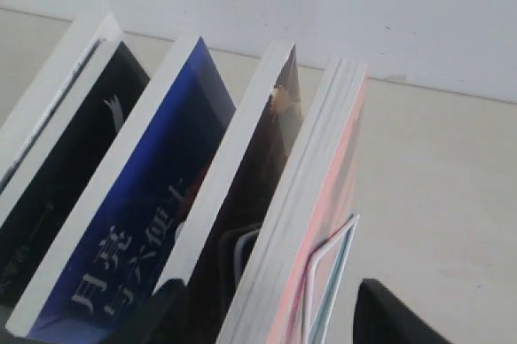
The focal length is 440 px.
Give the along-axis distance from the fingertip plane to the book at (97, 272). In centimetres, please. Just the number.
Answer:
5.6
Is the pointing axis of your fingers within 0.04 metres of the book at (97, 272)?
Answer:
no
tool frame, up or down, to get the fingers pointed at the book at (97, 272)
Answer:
down
